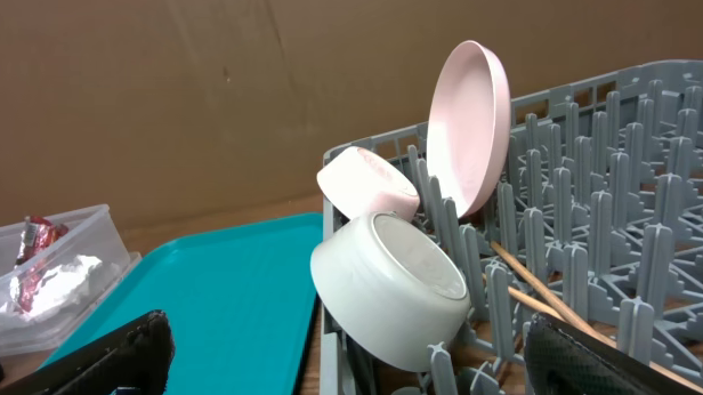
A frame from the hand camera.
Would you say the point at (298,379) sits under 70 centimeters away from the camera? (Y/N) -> Y
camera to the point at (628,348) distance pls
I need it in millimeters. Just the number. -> 205
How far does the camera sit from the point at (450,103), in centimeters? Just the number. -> 44.5
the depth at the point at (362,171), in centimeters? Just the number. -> 37.1
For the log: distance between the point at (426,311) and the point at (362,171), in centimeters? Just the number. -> 18.5
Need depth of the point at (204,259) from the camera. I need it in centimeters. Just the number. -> 54.1
